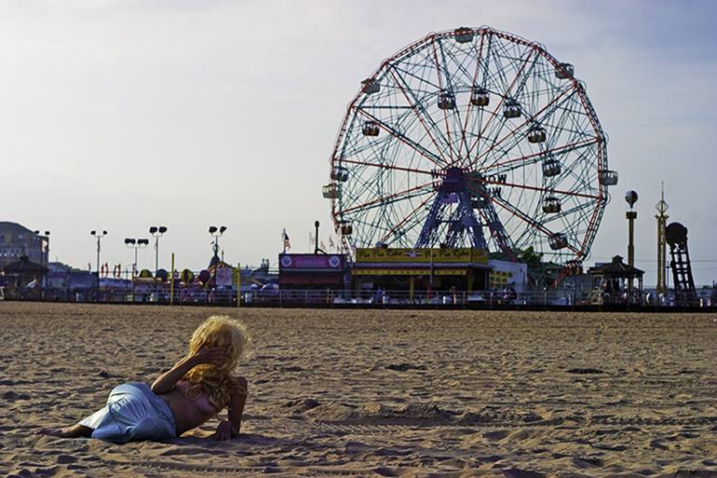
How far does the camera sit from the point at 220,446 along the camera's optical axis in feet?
19.7

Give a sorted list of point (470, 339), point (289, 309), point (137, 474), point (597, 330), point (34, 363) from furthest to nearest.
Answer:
1. point (289, 309)
2. point (597, 330)
3. point (470, 339)
4. point (34, 363)
5. point (137, 474)

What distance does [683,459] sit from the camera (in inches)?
221

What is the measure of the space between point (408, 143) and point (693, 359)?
146 ft

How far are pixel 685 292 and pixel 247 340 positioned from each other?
156 feet

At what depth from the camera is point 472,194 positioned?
56.6m

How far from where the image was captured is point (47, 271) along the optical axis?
79562 millimetres

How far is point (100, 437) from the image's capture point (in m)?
5.94

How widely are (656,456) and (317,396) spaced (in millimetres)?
3547

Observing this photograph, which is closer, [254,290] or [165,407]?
[165,407]

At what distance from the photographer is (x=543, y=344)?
57.1ft

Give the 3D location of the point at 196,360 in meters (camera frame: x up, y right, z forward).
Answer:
(-0.66, -0.89, 6.14)

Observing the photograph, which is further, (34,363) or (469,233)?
(469,233)

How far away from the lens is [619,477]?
5070 mm

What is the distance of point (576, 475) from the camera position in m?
5.10

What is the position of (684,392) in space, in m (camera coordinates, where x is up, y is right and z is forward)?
(-1.25, 2.65, 9.09)

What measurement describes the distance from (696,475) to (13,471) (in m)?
3.12

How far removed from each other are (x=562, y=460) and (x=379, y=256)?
54133mm

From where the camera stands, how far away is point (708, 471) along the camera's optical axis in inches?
207

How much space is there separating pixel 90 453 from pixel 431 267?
52.7m

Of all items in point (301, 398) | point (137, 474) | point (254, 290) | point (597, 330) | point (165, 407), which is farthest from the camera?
point (254, 290)

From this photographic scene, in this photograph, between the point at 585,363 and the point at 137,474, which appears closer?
the point at 137,474

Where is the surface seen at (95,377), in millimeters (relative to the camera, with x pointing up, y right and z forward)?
(-1256, -2382, 10156)
